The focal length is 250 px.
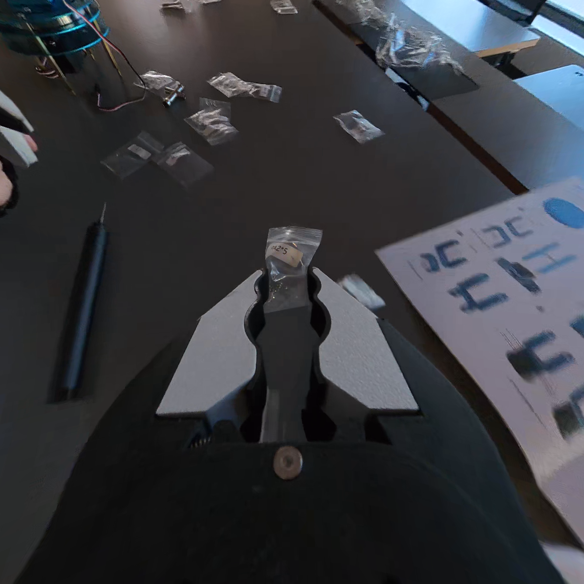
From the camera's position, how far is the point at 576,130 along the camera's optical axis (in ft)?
1.095

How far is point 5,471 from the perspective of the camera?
16.0 centimetres

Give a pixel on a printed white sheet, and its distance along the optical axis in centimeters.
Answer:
(505,300), 21.5 centimeters

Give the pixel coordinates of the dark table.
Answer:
[284, 177]

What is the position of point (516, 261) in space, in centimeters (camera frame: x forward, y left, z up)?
(23.6, -21.7, 2.9)

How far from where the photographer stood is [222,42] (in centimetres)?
40.9

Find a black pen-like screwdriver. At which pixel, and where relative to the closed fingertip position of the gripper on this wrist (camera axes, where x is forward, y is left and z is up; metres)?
(82, 303), offset (0.043, 0.166, -0.022)

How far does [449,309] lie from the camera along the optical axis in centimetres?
21.3

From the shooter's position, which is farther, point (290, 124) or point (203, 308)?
point (290, 124)

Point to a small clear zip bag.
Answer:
(292,252)

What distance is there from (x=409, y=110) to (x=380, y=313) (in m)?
0.313

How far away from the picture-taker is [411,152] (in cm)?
30.6

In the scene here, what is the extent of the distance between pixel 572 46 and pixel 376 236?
11.650 ft

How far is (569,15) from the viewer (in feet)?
7.073

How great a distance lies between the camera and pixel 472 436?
58mm

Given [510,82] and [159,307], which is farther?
[510,82]

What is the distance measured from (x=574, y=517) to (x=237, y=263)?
0.296m

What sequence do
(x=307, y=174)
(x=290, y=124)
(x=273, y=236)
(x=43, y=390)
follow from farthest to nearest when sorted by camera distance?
(x=290, y=124), (x=307, y=174), (x=43, y=390), (x=273, y=236)

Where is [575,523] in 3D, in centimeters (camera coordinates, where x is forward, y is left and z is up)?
(15.4, -17.8, -14.6)

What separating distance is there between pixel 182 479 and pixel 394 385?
0.184 feet

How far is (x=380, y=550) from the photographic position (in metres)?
0.040
